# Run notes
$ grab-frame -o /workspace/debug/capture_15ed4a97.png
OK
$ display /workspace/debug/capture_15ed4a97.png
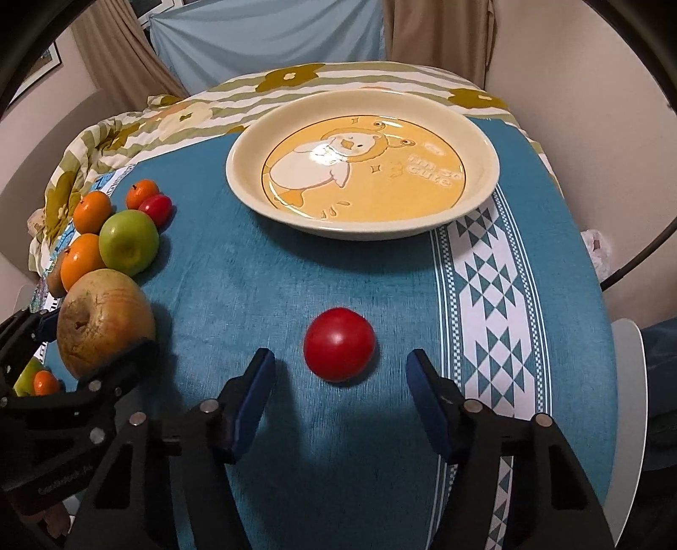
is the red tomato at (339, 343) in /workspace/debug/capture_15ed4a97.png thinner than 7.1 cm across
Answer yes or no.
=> yes
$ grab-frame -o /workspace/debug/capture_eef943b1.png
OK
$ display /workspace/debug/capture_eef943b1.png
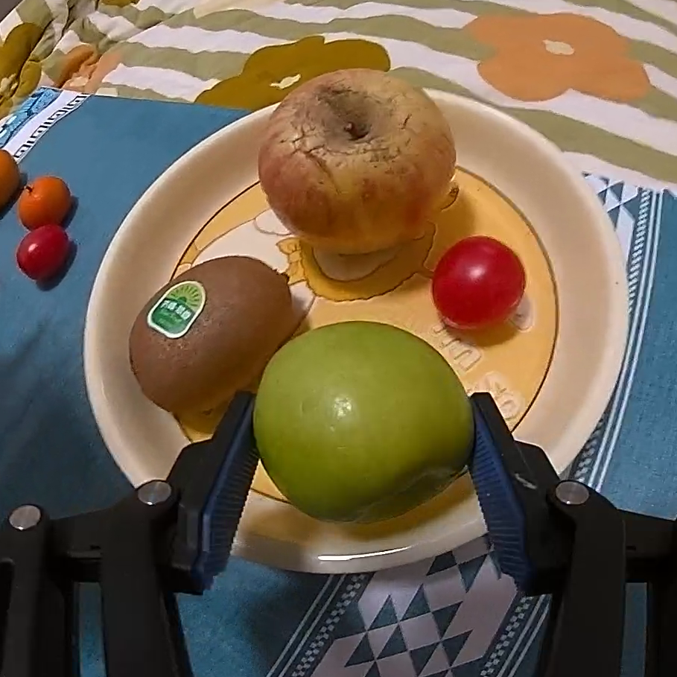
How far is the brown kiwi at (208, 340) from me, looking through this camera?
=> 13.5 cm
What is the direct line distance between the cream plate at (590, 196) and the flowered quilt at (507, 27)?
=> 61.3 cm
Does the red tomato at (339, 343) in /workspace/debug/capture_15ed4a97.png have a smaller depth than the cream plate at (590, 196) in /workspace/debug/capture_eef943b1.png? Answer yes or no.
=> yes
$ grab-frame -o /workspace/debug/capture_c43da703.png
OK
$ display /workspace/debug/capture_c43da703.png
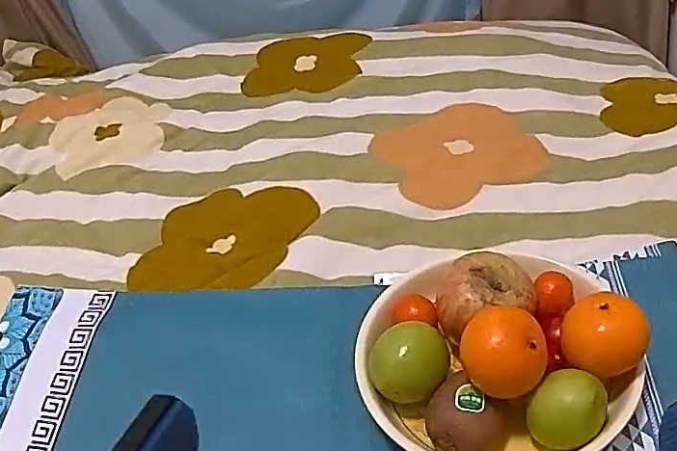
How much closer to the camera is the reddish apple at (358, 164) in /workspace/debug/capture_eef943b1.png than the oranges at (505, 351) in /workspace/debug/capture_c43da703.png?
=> 20.4 cm
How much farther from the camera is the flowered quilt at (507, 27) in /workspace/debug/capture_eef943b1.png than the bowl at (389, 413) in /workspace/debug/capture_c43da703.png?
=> 23.0 cm
